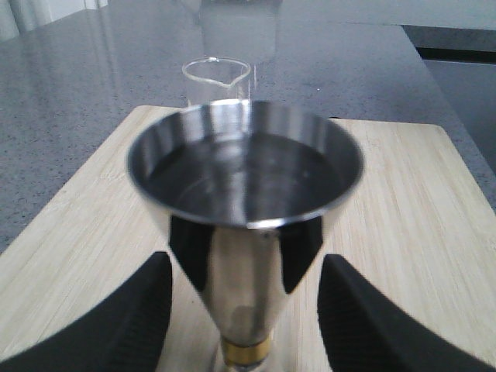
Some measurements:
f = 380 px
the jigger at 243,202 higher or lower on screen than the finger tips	higher
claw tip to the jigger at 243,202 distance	4cm
